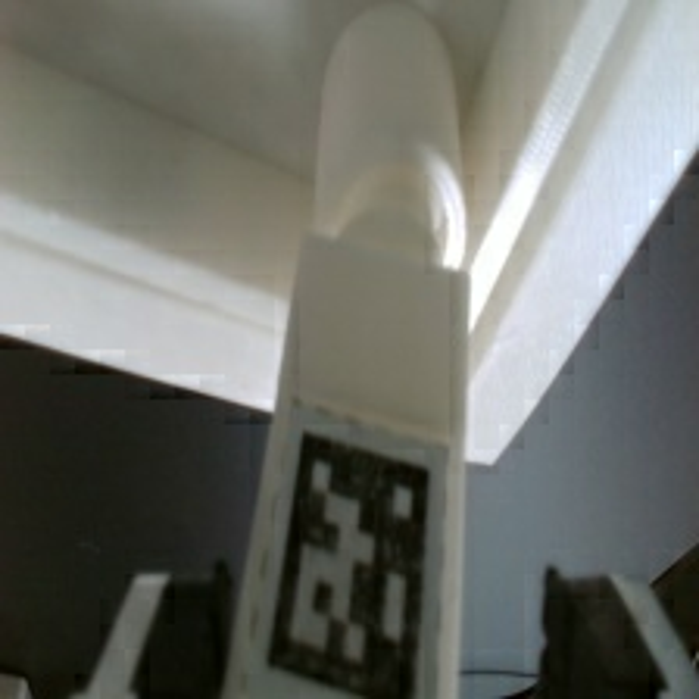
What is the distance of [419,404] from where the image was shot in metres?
0.079

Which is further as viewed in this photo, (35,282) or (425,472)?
(35,282)

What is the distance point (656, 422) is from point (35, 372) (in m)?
0.234

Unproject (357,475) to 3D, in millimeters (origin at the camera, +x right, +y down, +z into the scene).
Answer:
(0, 11, 75)

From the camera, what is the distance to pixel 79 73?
0.121 meters

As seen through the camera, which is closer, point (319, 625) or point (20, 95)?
point (319, 625)

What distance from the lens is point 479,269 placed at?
0.112m

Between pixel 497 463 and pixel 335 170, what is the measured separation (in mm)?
134

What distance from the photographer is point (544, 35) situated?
0.307 feet

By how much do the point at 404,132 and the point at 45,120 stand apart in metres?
0.082

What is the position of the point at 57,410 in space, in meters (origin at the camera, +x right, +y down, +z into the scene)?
(-0.115, 0.015, 0.192)

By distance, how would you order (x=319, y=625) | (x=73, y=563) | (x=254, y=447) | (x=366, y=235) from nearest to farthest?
(x=319, y=625) < (x=366, y=235) < (x=254, y=447) < (x=73, y=563)

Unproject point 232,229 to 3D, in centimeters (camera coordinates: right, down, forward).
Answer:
(-2.9, -1.6, 11.9)

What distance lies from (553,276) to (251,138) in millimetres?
77

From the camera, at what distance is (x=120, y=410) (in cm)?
19.2

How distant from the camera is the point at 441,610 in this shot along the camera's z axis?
0.229 feet

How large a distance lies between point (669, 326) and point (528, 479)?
67 millimetres

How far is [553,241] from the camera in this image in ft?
0.348

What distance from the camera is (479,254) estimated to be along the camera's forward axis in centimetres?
11.0

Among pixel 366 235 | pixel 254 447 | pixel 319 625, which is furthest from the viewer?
pixel 254 447

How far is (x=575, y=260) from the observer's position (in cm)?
10.8

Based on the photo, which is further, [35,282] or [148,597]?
[35,282]

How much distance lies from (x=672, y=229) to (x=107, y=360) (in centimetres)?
15.8
